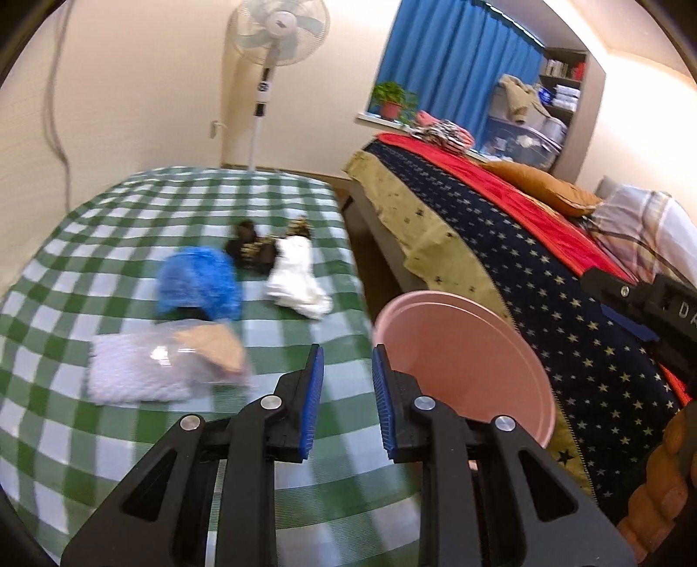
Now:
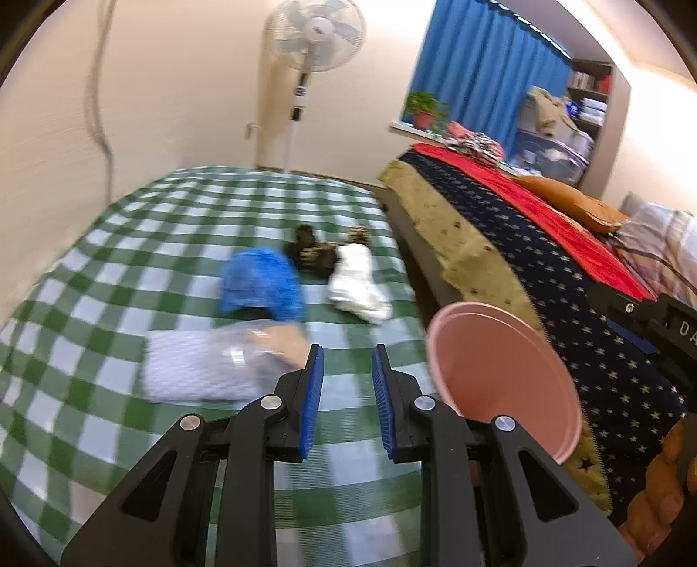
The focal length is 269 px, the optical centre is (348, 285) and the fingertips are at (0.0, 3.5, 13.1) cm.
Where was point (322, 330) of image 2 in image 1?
[258, 328]
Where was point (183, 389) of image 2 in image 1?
[121, 392]
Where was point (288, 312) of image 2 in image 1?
[222, 310]
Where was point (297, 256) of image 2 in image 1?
[238, 252]
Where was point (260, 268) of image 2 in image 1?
[195, 267]
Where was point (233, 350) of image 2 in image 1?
[159, 351]
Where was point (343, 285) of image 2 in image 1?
[282, 280]
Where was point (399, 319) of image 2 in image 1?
[340, 313]
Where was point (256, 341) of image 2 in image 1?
[179, 341]
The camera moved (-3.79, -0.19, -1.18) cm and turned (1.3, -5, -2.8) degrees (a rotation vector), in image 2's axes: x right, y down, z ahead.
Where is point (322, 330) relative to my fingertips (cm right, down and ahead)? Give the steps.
In image 1: (258, 328)
Lens distortion: too large to triangulate
Estimated depth ≈ 24.1 cm
Right of the camera = (x − centre x) × depth / focal length = (322 − 348) × 24.1 / 269 = -2.3 cm
Down from the camera = (y − centre y) × depth / focal length = (330 − 285) × 24.1 / 269 = 4.0 cm
Offset = (right, down, depth) − fingertips = (-2.3, 4.0, 24.1) − (0.0, 3.5, 13.1) = (-2.3, 0.5, 11.0) cm
Between the fingers? no
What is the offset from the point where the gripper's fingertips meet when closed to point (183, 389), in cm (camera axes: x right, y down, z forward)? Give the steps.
In image 1: (121, 392)
Lens distortion: too large to triangulate
Estimated depth ≈ 15.4 cm
Right of the camera ≈ -11.7 cm
Down from the camera ≈ 7.4 cm
Offset = (right, down, depth) − fingertips = (-11.7, 7.4, 15.4) − (0.0, 3.5, 13.1) = (-11.7, 3.9, 2.3) cm
Between the fingers? no
